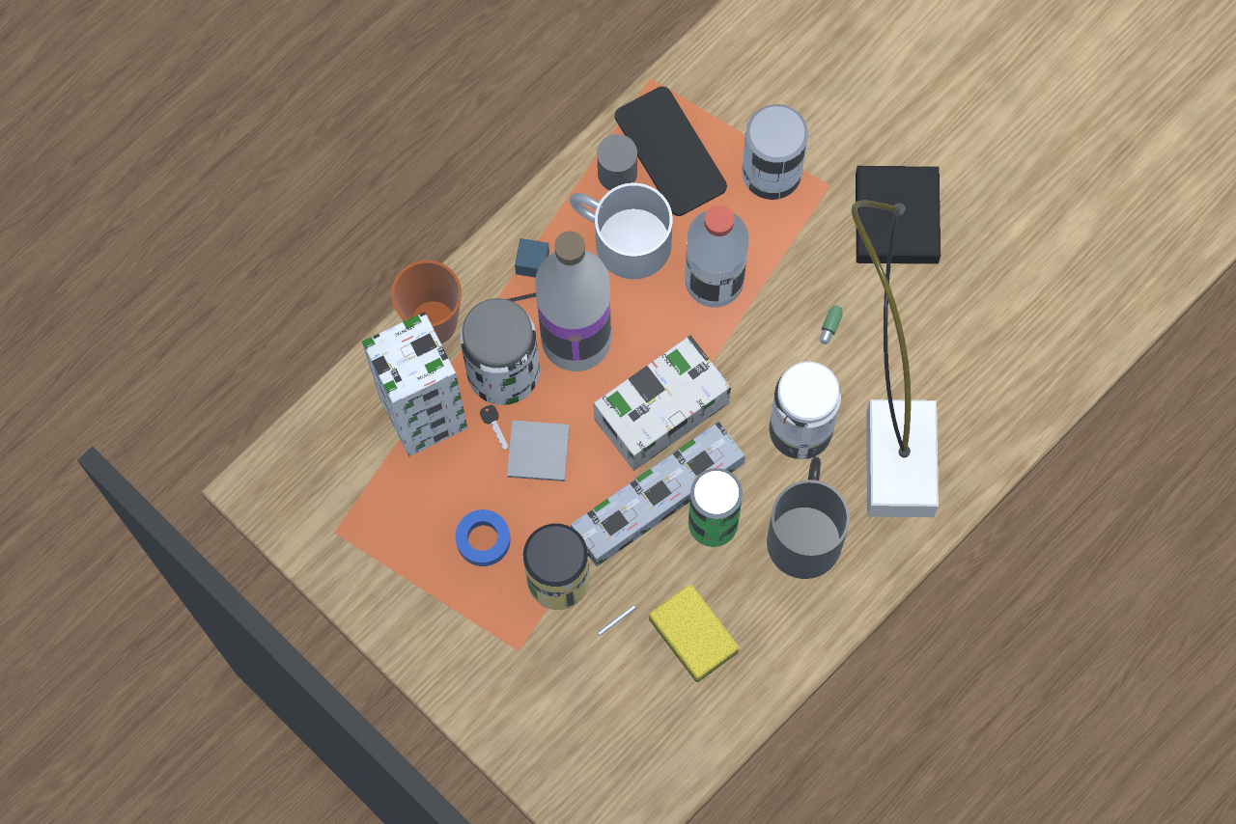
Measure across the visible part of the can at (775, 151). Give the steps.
Actual size ≈ 6.3 cm
Opposite edges: (745, 149), (804, 154)
Size in pixels = √((804 − 745)² + (154 − 149)²) = 59 px
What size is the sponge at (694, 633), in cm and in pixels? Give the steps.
Actual size ≈ 8.8 cm
Opposite edges: (668, 599), (719, 666)
Size in pixels = √((719 − 668)² + (666 − 599)²) = 84 px
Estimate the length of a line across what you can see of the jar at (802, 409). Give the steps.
Actual size ≈ 6.6 cm
Opposite edges: (773, 402), (835, 418)
Size in pixels = √((835 − 773)² + (418 − 402)²) = 64 px
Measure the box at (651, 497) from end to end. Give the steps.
Actual size ≈ 19.0 cm
Opposite edges: (586, 543), (733, 441)
Size in pixels = √((733 − 586)² + (543 − 441)²) = 179 px
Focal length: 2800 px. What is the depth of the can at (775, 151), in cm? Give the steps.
Distance = focal length × actual size ÷ size in pixels = 2800 × 6.3 ÷ 59 = 299.0 cm
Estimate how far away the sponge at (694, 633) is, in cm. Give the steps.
Distance = focal length × actual size ÷ size in pixels = 2800 × 8.8 ÷ 84 = 293.3 cm
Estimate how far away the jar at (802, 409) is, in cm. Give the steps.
Distance = focal length × actual size ÷ size in pixels = 2800 × 6.6 ÷ 64 = 288.8 cm
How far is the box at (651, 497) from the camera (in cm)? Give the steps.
Distance = focal length × actual size ÷ size in pixels = 2800 × 19.0 ÷ 179 = 297.2 cm
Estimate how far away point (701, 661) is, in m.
2.91
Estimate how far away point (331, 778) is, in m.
3.67
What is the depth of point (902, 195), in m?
3.04
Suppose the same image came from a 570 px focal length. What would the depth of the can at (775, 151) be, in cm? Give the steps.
Distance = focal length × actual size ÷ size in pixels = 570 × 6.3 ÷ 59 = 60.9 cm
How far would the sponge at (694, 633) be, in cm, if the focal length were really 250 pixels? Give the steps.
Distance = focal length × actual size ÷ size in pixels = 250 × 8.8 ÷ 84 = 26.2 cm
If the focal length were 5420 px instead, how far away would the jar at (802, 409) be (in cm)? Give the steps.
Distance = focal length × actual size ÷ size in pixels = 5420 × 6.6 ÷ 64 = 558.9 cm
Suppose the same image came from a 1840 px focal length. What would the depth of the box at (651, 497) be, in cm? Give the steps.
Distance = focal length × actual size ÷ size in pixels = 1840 × 19.0 ÷ 179 = 195.3 cm
